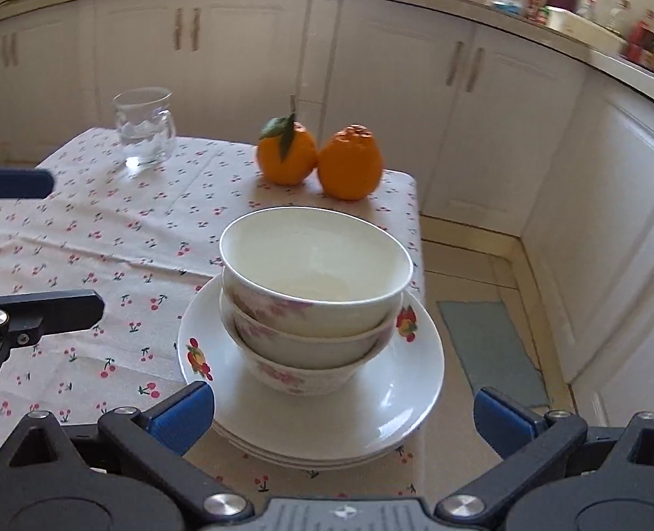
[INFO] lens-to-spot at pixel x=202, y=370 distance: 24.8 cm
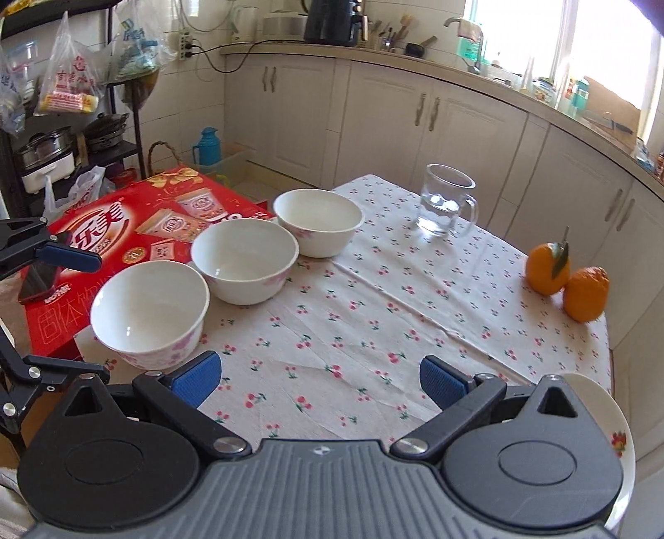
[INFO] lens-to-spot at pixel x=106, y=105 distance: 102.2 cm
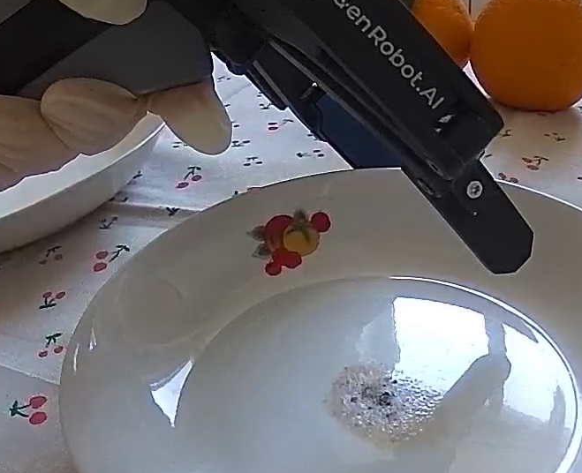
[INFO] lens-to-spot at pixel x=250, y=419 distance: 16.0 cm
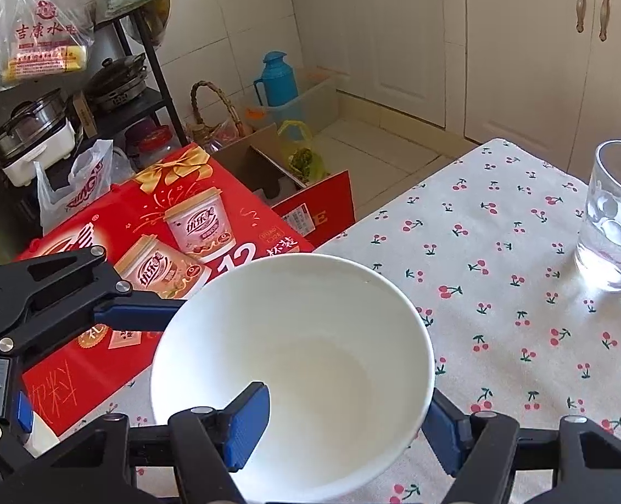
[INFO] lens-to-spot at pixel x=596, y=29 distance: 67.4 cm
